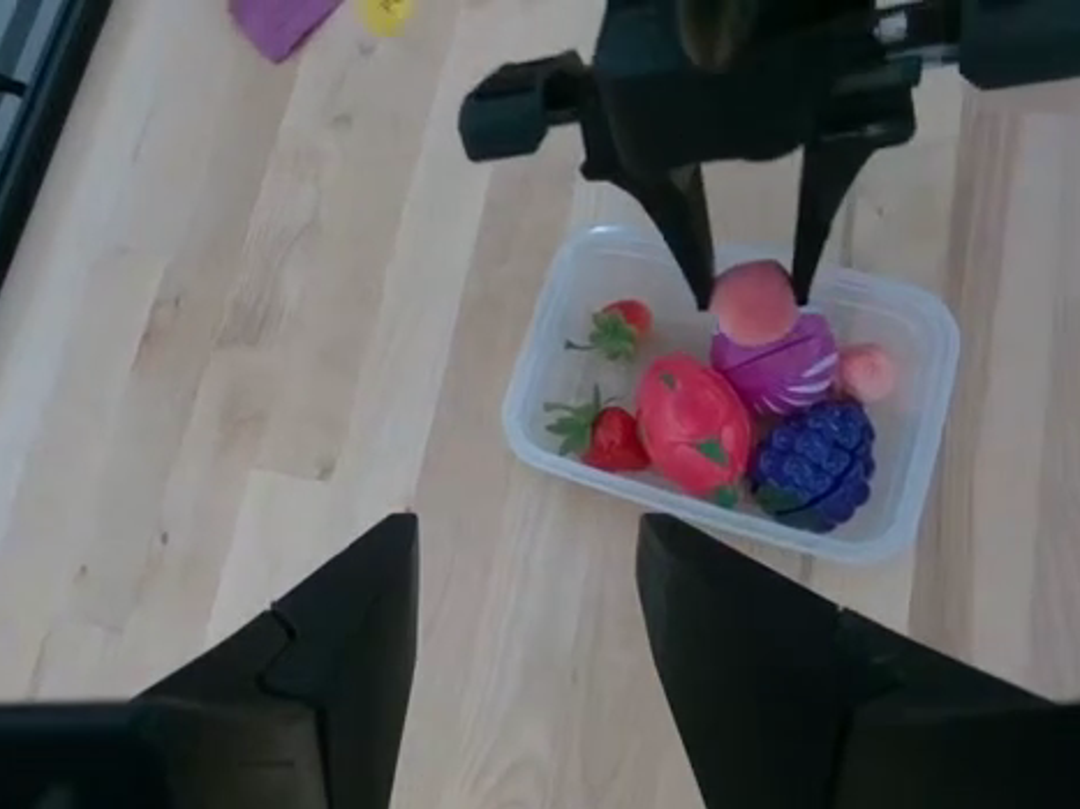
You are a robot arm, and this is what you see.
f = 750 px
Tell me if the larger red fruit near (694,414) would slide into a 10cm opening without touching the sides. yes
Identify whichever of the larger red fruit near (694,414) and the small red strawberry near (623,322) lies farther from the camera. Tell me briefly. My answer is the small red strawberry.
